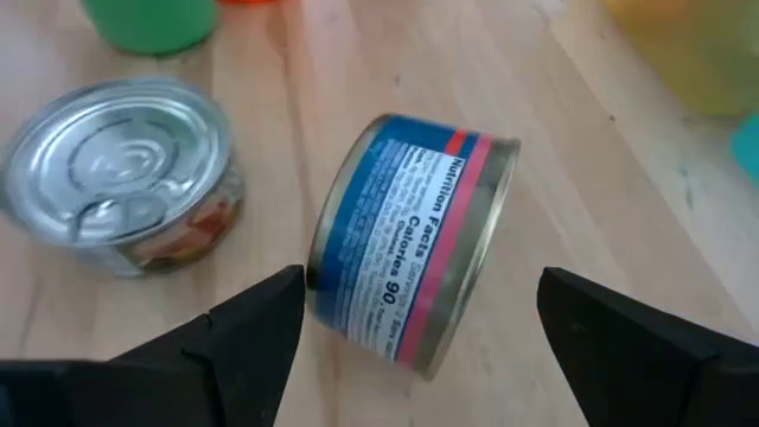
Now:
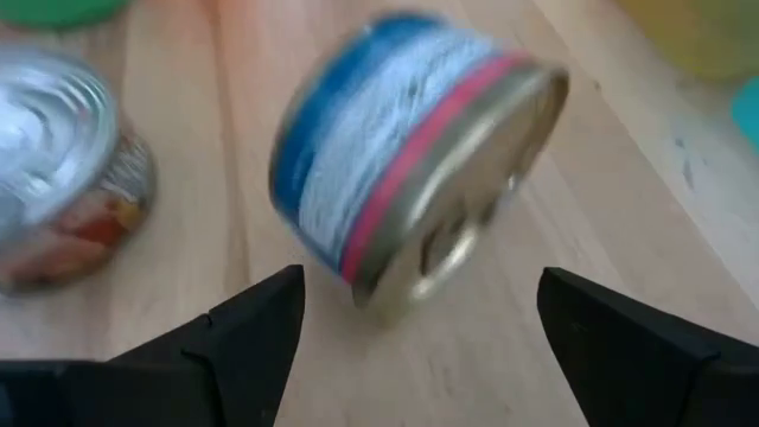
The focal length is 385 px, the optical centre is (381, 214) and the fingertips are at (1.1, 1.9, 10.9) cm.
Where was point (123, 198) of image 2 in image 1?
[228, 199]
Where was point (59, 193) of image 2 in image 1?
[191, 196]
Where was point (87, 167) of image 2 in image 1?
[210, 176]
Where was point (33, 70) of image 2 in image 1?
[163, 100]
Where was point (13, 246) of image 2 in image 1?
[158, 235]
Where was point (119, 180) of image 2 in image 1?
[227, 185]
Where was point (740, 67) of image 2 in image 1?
[740, 108]
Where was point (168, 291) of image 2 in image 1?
[260, 274]
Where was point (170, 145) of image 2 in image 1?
[254, 153]
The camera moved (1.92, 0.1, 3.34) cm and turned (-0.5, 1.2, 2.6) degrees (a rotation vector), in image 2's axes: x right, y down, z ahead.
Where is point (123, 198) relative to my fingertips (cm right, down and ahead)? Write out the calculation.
Match in image 1: (228, 199)
Lens distortion: small
With the camera's turn undone = (228, 199) rotated by (0.5, -1.2, -2.6) degrees = (218, 203)
Parallax in x = 218 - 123 = 95 px
Pixels from centre = 218 - 381 = -163 px
Depth = (focal length * move right - pixels from centre * move ahead) / parallax = (385 * 1.92 - (-163) * 3.34) / 95 = (739.2 - (-544.42)) / 95 = 1283.62 / 95 = 13.5 cm
Right of the camera = (x - centre x) * depth / focal length = (123 - 381) * 13.5 / 385 = -9.0 cm
Down from the camera = (y - centre y) * depth / focal length = (198 - 214) * 13.5 / 385 = -0.6 cm
Offset = (right, down, depth) - fingertips = (-9.0, -0.6, 13.5) - (1.1, 1.9, 10.9) = (-10.1, -2.5, 2.6) cm
If I closed now, would that point be between the fingertips? no
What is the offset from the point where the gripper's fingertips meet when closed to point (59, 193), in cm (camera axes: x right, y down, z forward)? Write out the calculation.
Match in image 1: (191, 196)
Lens distortion: small
With the camera's turn undone = (191, 196) rotated by (0.5, -1.2, -2.6) degrees = (180, 201)
Parallax in x = 180 - 59 = 121 px
Pixels from centre = 180 - 381 = -201 px
Depth = (focal length * move right - pixels from centre * move ahead) / parallax = (385 * 1.92 - (-201) * 3.34) / 121 = (739.2 - (-671.34)) / 121 = 1410.54 / 121 = 11.7 cm
Right of the camera = (x - centre x) * depth / focal length = (59 - 381) * 11.7 / 385 = -9.8 cm
Down from the camera = (y - centre y) * depth / focal length = (193 - 214) * 11.7 / 385 = -0.6 cm
Offset = (right, down, depth) - fingertips = (-9.8, -0.6, 11.7) - (1.1, 1.9, 10.9) = (-10.9, -2.5, 0.8) cm
If I closed now, would that point be between the fingertips? no
